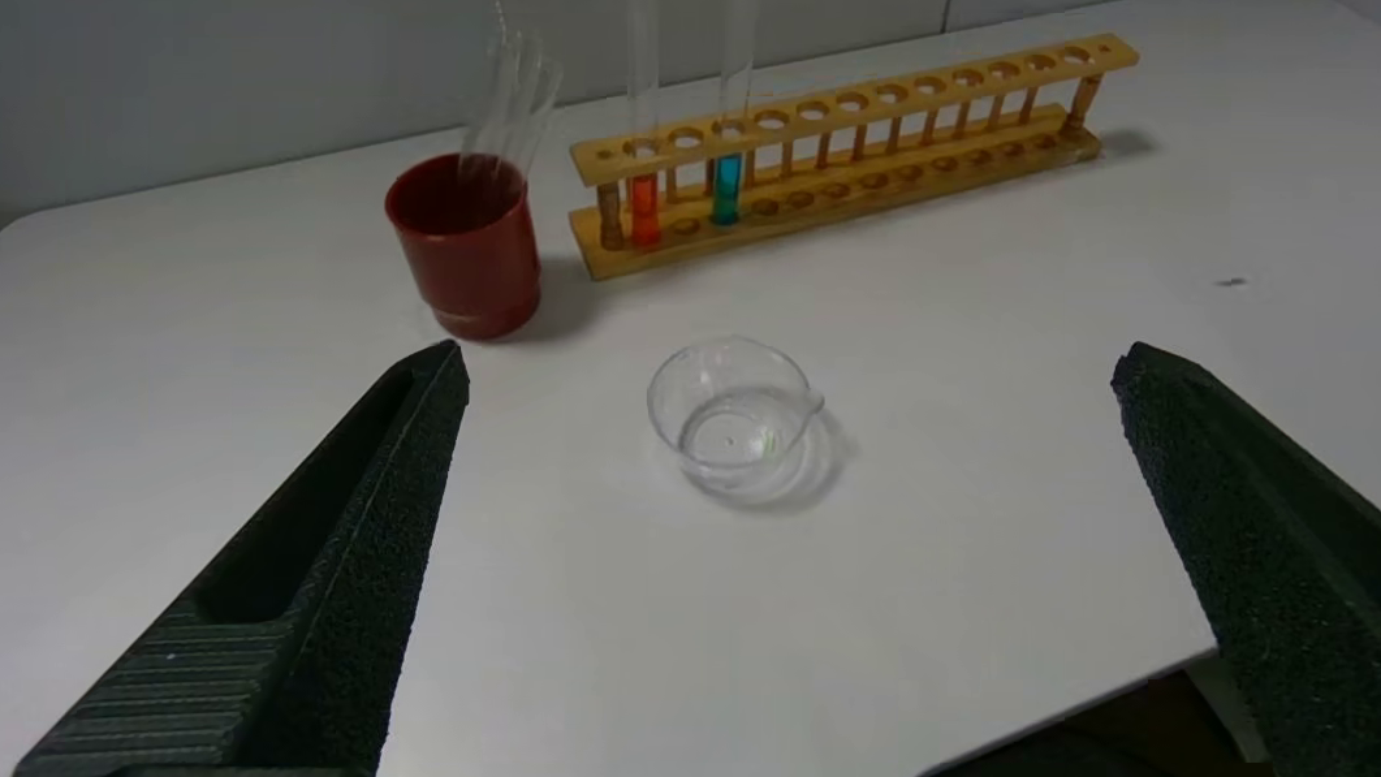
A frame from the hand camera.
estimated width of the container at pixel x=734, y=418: 91 mm
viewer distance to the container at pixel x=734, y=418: 484 mm
